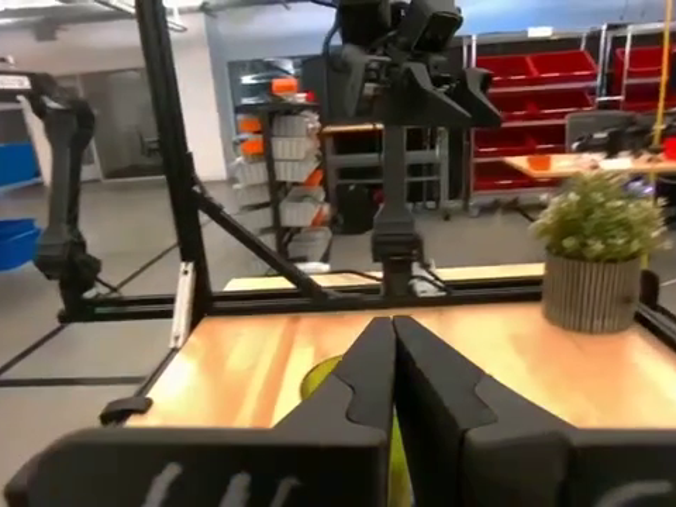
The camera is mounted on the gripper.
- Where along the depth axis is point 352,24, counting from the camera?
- Its depth is about 0.48 meters.
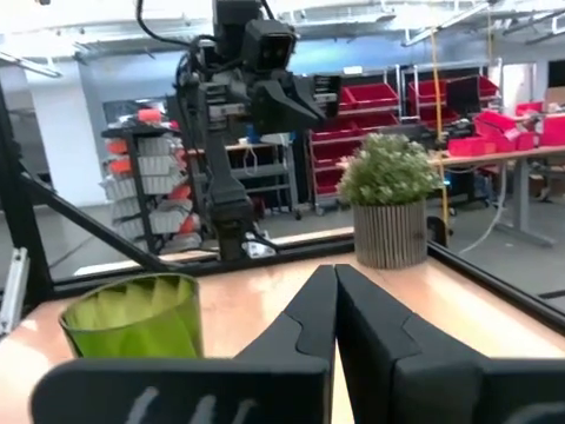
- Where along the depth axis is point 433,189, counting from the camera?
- Its depth is about 0.63 meters.
